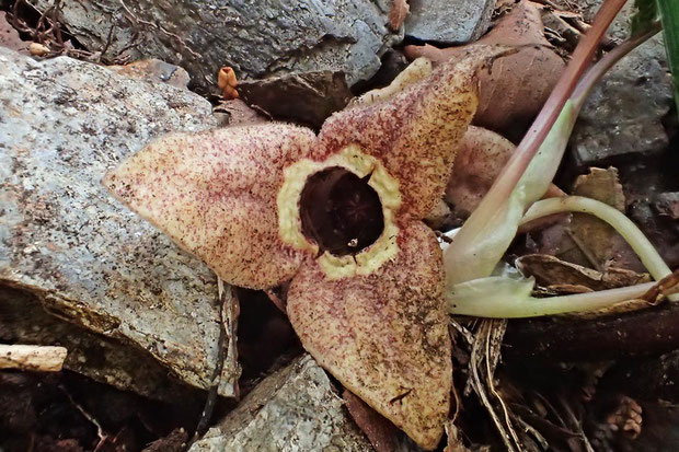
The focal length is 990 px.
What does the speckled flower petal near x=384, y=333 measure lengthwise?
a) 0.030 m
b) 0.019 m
a) 0.030 m
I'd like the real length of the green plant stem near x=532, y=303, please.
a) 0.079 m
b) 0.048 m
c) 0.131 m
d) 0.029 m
d) 0.029 m
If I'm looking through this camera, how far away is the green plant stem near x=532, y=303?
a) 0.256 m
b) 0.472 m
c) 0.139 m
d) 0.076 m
c) 0.139 m
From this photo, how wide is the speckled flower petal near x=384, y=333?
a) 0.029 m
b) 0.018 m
b) 0.018 m
